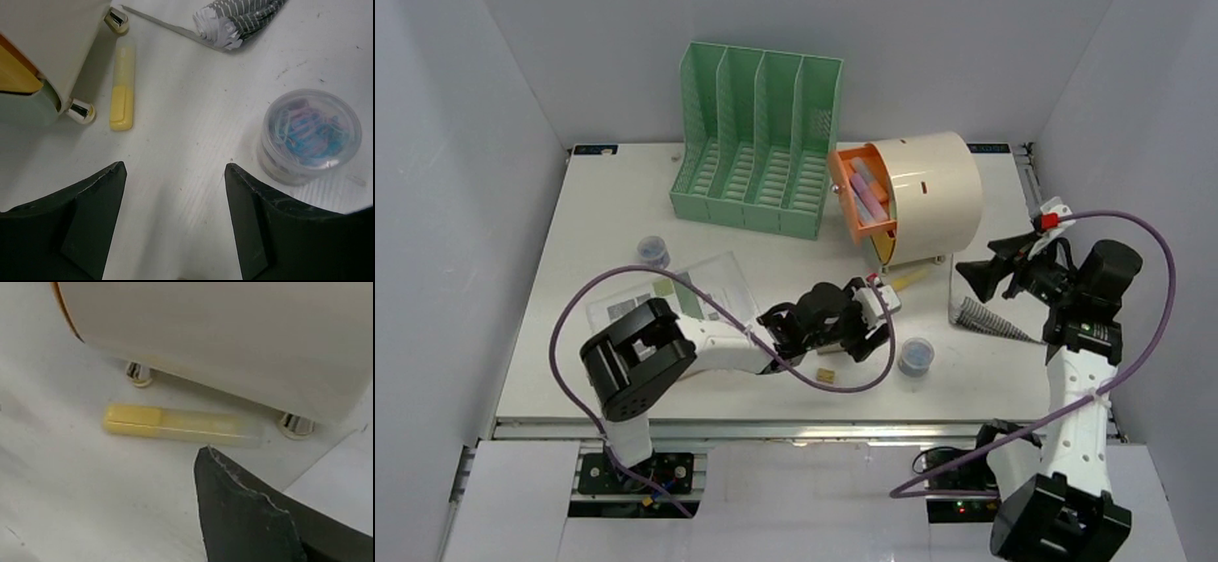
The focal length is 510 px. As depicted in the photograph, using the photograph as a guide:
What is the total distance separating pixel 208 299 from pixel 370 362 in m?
0.076

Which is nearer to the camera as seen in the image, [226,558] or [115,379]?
[226,558]

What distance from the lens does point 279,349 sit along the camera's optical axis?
9.76 inches

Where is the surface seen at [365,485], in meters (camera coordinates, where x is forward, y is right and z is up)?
(0.365, 0.119, -0.042)

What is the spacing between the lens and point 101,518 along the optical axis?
1.190ft

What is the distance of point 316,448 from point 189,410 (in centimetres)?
9.6

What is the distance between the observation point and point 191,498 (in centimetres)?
36.8

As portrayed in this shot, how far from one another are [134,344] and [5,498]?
0.547 ft

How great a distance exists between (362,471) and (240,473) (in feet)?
0.879

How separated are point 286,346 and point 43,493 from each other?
0.219 m

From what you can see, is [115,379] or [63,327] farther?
[63,327]

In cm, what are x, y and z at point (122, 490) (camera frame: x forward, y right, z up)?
(37.2, -4.8, -5.0)

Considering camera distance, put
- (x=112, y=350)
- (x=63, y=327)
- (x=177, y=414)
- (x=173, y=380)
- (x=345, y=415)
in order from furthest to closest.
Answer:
(x=63, y=327) > (x=173, y=380) > (x=177, y=414) > (x=112, y=350) > (x=345, y=415)

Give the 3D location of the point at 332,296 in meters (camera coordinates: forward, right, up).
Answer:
(0.216, 0.058, 0.051)

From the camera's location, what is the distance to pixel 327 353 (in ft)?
0.783

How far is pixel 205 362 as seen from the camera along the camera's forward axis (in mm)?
283

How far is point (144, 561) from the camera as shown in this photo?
0.349 m

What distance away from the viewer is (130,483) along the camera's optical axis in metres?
0.375

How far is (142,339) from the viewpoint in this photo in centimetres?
28.8

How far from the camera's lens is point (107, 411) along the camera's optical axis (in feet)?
1.272

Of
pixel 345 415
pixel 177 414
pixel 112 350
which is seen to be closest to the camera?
pixel 345 415

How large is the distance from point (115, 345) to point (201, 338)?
72 millimetres
